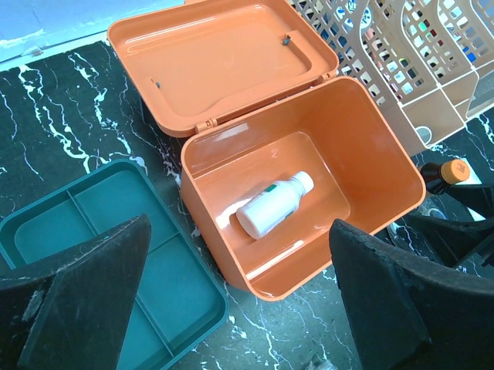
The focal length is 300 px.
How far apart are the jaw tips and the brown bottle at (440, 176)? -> Approx. 341 mm
